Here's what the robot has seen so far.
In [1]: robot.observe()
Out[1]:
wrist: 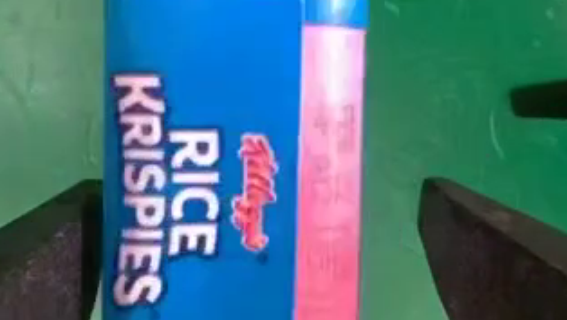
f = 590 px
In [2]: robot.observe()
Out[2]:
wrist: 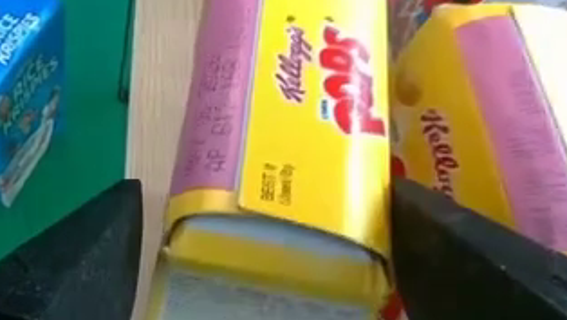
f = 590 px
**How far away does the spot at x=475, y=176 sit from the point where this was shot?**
124mm.

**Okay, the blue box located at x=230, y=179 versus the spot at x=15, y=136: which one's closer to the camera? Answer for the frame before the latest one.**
The blue box located at x=230, y=179.

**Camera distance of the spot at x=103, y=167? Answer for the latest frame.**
385mm.

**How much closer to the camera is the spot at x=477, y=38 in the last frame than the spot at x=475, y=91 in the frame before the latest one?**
103mm.

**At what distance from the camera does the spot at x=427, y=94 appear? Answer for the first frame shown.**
233mm.

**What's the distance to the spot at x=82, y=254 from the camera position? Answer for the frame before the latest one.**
89mm.

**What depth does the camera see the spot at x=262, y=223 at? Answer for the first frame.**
92mm.

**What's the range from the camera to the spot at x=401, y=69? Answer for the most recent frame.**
156mm.

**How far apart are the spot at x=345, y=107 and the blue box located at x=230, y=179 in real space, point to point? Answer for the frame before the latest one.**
21mm.

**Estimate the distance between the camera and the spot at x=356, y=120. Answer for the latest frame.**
110mm.

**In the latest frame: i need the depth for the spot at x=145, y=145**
236mm.

